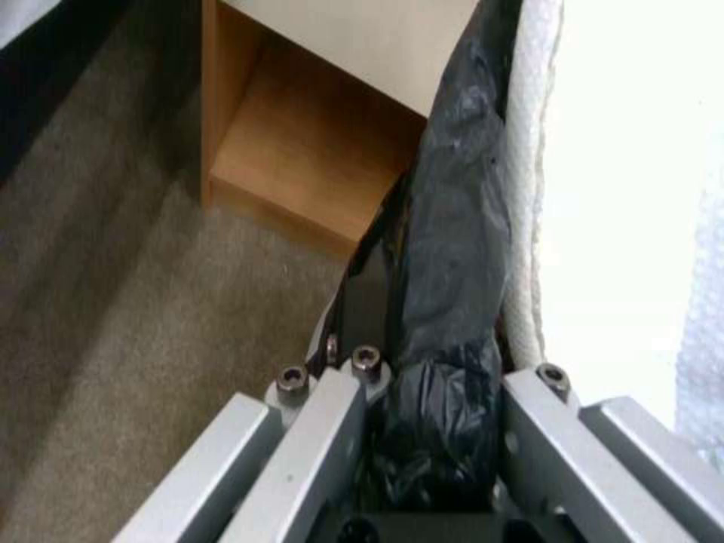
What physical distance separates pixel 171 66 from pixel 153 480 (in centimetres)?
50.9

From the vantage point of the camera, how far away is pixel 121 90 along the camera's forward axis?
58.8cm

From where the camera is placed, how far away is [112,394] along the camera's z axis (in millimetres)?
442

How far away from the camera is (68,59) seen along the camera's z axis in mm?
556

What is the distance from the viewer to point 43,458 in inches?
15.70

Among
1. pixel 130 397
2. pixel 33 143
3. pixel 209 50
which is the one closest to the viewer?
pixel 209 50

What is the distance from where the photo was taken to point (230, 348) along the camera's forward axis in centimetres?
51.2

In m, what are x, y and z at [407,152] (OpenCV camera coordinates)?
(0.087, -0.163, 0.677)

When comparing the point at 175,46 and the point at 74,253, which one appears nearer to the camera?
the point at 74,253

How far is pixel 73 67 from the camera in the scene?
0.562 meters

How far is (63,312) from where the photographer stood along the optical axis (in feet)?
1.487

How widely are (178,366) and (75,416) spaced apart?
0.114 metres

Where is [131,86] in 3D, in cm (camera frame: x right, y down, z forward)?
(-37.5, -22.7, 59.8)

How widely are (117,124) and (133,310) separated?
237 millimetres

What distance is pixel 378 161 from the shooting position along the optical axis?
0.644m

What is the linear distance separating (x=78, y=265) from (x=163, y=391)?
17.0 cm

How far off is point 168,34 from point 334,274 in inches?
17.72

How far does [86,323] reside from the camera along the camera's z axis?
1.502 ft

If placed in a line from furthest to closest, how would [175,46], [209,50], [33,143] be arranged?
1. [175,46]
2. [33,143]
3. [209,50]

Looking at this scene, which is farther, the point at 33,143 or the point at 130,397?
the point at 33,143

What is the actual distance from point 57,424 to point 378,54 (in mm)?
467

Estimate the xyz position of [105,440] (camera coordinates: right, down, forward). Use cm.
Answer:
(-29.6, 14.8, 42.4)
